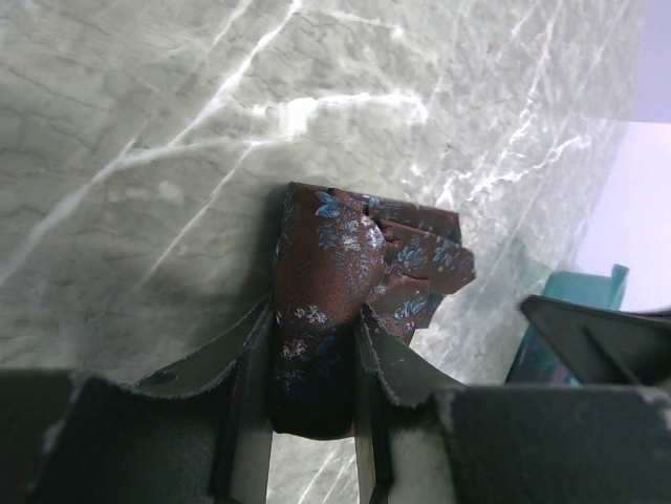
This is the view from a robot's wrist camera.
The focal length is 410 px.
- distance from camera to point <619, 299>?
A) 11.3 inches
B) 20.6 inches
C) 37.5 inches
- B
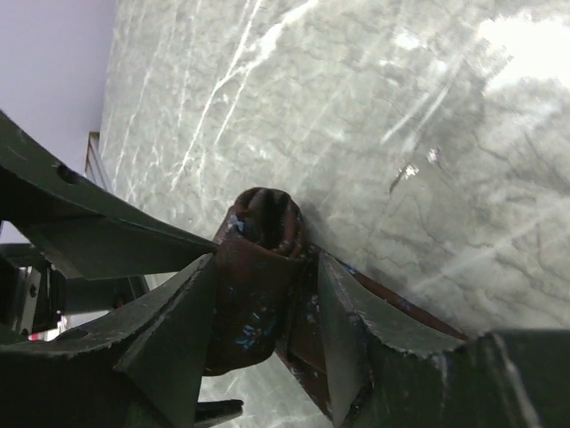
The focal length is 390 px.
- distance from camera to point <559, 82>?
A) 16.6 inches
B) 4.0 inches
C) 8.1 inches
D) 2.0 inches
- B
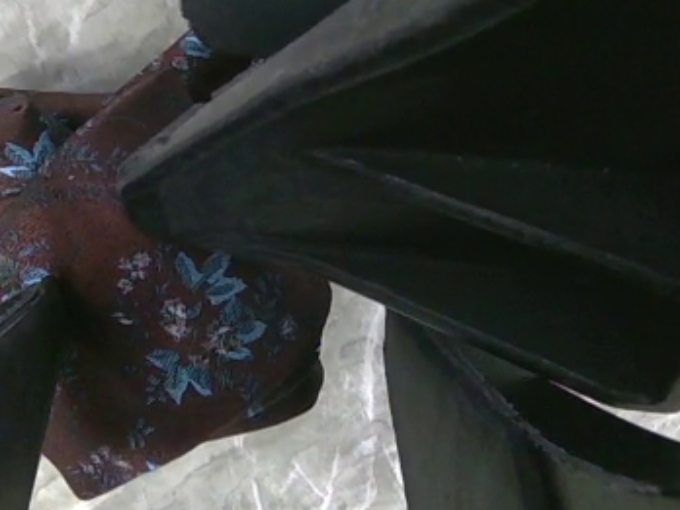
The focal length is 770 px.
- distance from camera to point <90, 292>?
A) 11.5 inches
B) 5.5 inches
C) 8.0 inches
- B
